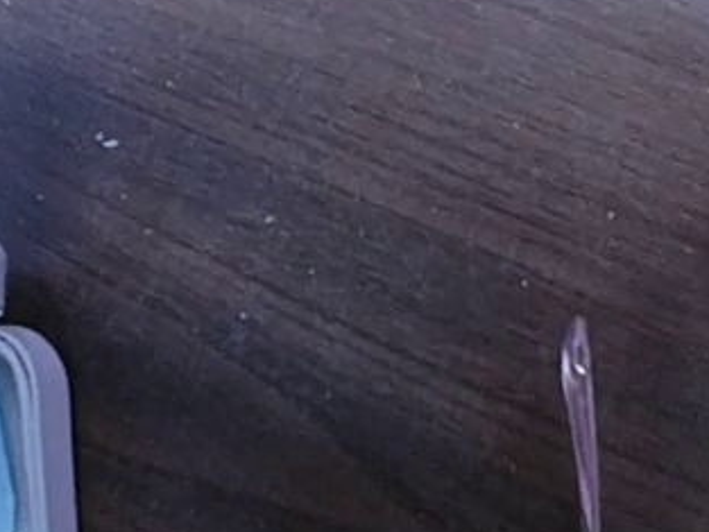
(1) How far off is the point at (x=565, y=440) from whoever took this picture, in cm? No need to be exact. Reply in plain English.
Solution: The distance between the lens and the point at (x=565, y=440) is 14 cm.
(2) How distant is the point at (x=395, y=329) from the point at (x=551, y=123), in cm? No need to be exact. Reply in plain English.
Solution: The actual distance between the point at (x=551, y=123) and the point at (x=395, y=329) is close to 5 cm.
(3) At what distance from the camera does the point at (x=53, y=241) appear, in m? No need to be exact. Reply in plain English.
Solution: The distance between the lens and the point at (x=53, y=241) is 0.16 m.
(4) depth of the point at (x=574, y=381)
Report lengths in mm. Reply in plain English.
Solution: Looking through the camera, the point at (x=574, y=381) is about 138 mm away.
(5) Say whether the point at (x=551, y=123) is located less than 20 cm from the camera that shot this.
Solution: Yep.
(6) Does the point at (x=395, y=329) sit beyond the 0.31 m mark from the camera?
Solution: Nope.
